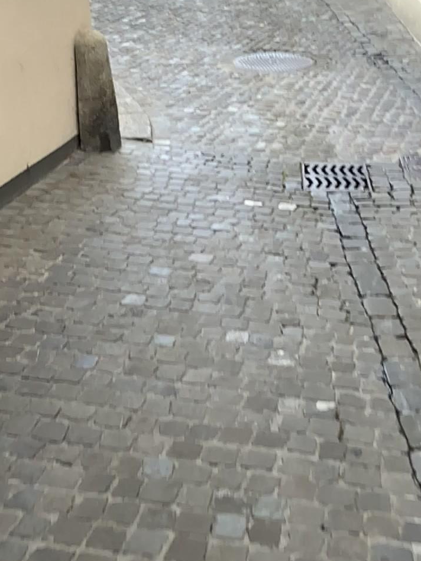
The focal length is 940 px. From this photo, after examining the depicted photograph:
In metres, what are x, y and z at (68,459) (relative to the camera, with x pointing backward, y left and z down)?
(-2.71, 0.39, 0.50)

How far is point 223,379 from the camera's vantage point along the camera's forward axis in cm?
315

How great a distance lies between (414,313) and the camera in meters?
3.62

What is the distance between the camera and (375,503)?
2.55m

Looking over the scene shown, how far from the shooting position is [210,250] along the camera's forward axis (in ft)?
13.6

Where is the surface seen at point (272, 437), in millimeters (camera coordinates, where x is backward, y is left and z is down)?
(-2842, -187, 463)

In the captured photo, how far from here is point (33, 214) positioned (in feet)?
14.7

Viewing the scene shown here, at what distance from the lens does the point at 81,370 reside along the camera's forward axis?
318cm

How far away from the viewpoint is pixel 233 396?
10.0 ft

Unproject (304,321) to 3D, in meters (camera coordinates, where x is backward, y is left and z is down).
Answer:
(-3.55, -0.35, 0.15)

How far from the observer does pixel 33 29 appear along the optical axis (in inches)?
187

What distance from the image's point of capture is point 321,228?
4.46m
